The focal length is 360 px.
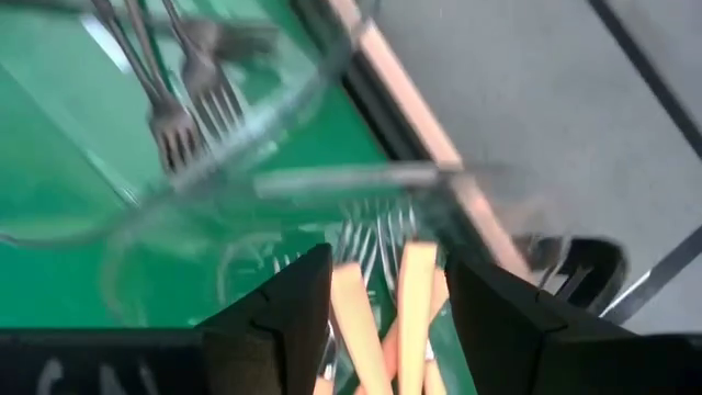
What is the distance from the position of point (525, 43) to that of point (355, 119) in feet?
4.204

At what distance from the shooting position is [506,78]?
1.222 m

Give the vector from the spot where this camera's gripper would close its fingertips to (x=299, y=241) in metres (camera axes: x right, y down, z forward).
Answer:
(-0.046, 0.009, 0.115)

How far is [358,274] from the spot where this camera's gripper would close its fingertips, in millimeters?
95

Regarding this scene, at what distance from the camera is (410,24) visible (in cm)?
118.7

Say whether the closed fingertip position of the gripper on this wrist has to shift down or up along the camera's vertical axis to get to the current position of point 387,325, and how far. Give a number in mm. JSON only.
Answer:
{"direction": "down", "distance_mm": 60}

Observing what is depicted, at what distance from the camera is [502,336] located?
0.234ft

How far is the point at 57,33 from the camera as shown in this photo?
8.67 inches

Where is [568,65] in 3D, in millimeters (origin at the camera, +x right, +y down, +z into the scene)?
(769, -483, 1275)

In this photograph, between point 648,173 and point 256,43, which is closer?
point 256,43

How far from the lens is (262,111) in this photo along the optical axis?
231mm

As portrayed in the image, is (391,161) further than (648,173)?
No

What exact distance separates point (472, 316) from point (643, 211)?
4.981ft

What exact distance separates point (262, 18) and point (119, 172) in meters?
0.137

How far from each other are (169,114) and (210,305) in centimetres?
12.1

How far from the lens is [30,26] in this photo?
21.8 centimetres

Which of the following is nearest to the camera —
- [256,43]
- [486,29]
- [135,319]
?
[135,319]

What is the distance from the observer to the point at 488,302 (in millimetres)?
76

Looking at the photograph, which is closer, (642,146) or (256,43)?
(256,43)

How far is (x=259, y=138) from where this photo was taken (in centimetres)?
22.8

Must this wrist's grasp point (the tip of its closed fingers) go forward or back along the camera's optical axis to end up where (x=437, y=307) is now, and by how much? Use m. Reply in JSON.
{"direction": "forward", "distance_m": 0.103}

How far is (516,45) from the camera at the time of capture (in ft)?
4.097

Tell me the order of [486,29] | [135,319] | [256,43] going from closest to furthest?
[135,319]
[256,43]
[486,29]

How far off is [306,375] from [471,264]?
46mm

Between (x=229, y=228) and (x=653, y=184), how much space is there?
155.0 centimetres

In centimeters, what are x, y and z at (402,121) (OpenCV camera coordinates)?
(3.1, -5.2, 23.7)

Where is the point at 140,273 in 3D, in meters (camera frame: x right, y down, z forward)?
(-0.130, 0.045, 0.213)
